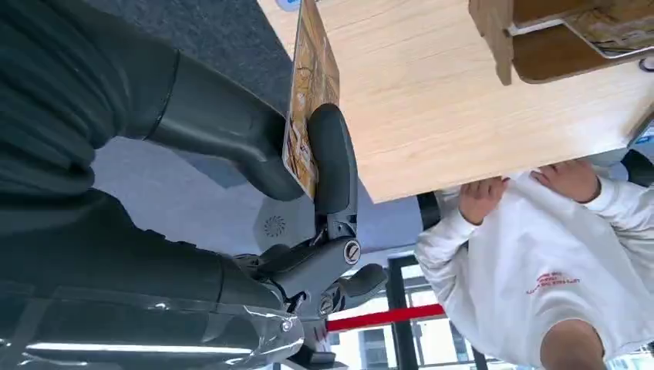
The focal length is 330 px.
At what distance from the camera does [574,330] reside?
0.807 meters

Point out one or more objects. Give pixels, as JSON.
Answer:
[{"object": "patterned card", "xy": [308, 85]}]

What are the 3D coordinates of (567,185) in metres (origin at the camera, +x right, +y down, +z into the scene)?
(0.568, -0.005, 0.784)

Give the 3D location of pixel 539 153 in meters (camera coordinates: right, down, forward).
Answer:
(0.354, -0.058, 0.554)

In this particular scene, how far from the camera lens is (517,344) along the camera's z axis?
35.28 inches

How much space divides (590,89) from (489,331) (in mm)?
756

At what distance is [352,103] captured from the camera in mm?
414

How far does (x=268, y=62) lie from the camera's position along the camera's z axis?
4.349ft

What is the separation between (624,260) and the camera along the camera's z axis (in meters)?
0.850

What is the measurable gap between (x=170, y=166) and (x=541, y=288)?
6.085ft

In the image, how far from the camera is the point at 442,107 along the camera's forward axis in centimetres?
43.7

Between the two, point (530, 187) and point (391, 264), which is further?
point (391, 264)

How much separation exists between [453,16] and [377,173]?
0.291 metres

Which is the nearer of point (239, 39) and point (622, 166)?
point (622, 166)

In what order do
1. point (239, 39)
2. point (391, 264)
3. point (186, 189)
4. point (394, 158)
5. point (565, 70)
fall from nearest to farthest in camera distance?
point (565, 70) < point (394, 158) < point (239, 39) < point (186, 189) < point (391, 264)

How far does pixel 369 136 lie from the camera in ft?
1.569

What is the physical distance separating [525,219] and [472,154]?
1.565ft

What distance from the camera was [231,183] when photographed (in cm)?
214.2
